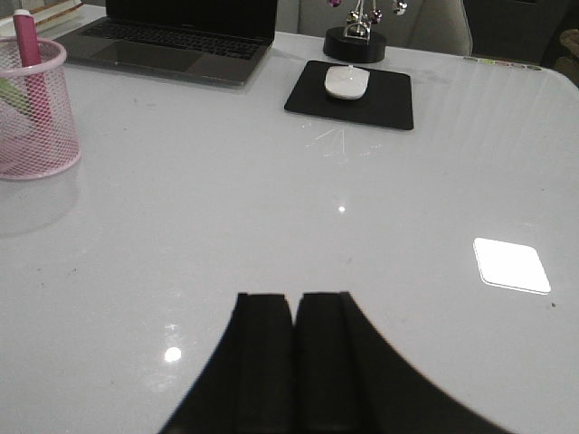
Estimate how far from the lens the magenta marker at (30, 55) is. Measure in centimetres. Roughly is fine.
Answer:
39 centimetres
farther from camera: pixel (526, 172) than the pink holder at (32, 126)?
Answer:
yes
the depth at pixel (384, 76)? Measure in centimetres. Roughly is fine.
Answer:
69 centimetres
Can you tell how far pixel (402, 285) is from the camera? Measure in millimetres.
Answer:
334 millimetres
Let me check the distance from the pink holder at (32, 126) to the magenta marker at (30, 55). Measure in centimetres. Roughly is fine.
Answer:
7 centimetres
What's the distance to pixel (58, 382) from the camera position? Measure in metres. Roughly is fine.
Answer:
0.25 metres
